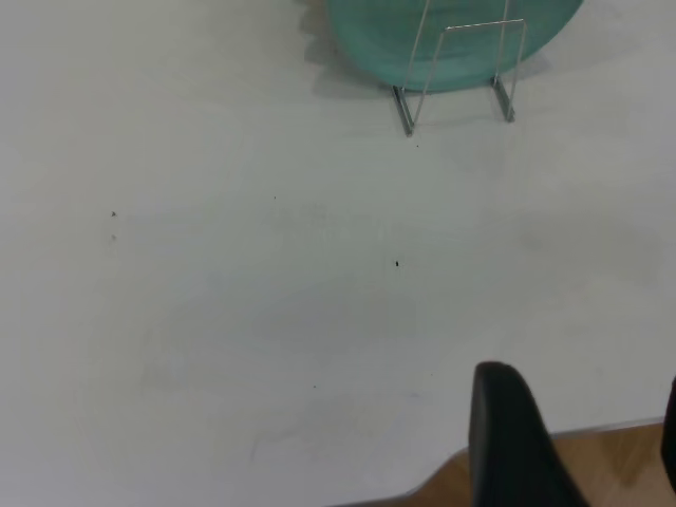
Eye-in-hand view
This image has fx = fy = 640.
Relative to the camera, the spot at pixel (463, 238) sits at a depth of 48.5 cm.
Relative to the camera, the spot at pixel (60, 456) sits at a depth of 41.6 cm.
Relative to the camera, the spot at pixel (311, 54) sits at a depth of 57.0 cm.
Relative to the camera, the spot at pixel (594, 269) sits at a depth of 47.2 cm.
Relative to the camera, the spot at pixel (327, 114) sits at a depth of 54.0 cm.
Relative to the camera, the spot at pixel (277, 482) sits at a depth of 40.7 cm.
